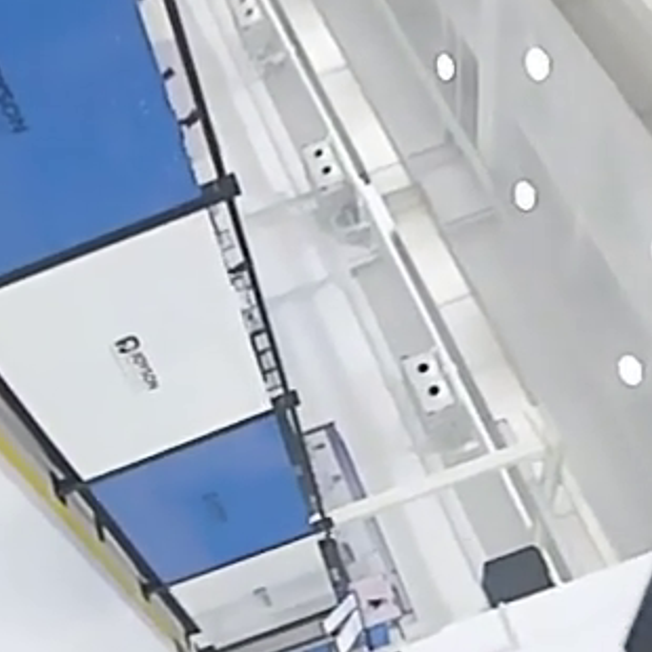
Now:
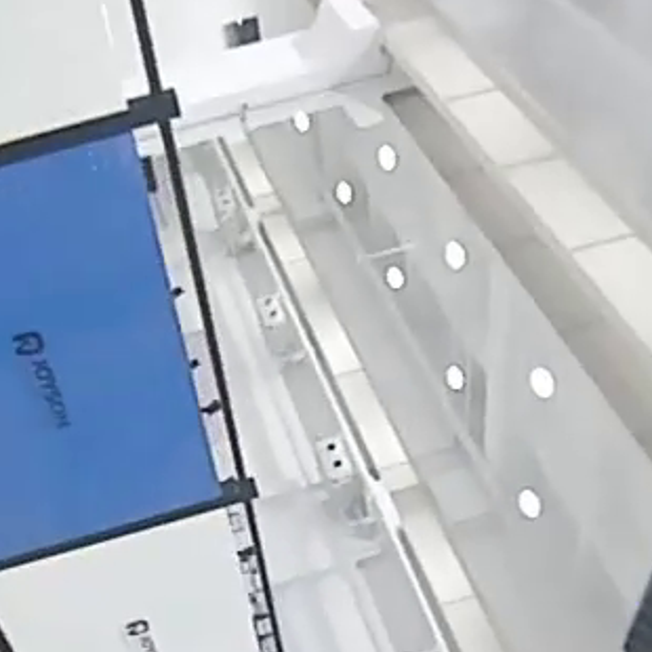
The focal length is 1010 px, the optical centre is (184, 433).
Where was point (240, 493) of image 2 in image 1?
[222, 193]
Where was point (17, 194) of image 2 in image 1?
out of view
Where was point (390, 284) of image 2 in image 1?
out of view
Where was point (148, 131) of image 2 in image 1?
out of view
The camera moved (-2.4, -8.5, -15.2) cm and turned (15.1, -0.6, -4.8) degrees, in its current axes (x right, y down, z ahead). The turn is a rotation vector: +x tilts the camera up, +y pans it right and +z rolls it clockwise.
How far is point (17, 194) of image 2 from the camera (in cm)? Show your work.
Same point in image 1: out of view, so can't triangulate
Depth by eye ~ 259.4 cm
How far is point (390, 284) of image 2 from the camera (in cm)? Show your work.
Same point in image 1: out of view, so can't triangulate
Depth by eye ~ 809.2 cm
